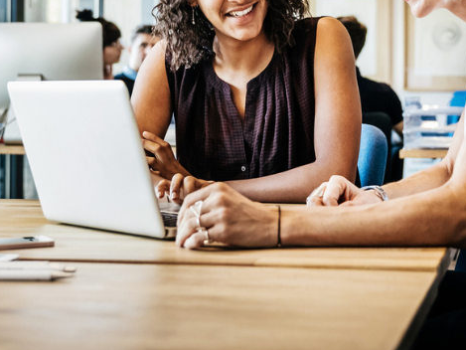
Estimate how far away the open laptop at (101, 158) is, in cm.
136.9
